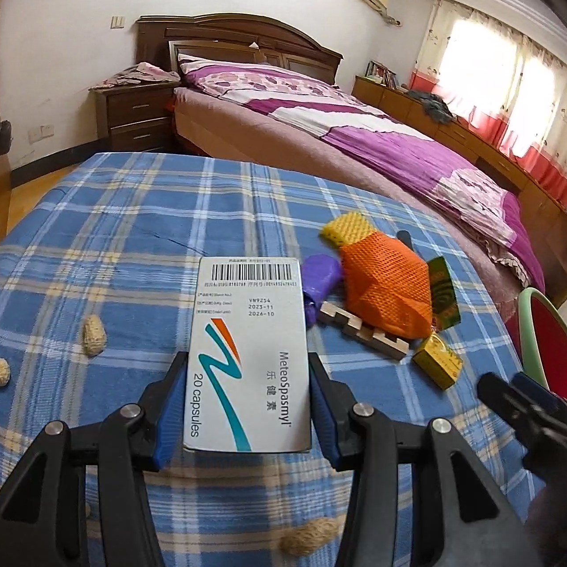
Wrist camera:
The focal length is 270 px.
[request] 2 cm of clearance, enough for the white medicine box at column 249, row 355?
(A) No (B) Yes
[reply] (A) No
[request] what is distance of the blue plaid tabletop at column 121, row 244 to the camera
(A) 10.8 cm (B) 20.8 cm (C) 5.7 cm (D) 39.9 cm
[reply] (B) 20.8 cm
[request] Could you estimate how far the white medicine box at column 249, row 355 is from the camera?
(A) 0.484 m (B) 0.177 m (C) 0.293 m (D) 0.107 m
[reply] (D) 0.107 m
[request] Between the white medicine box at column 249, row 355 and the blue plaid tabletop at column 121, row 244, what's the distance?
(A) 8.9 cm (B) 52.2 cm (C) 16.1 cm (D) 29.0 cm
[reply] (C) 16.1 cm
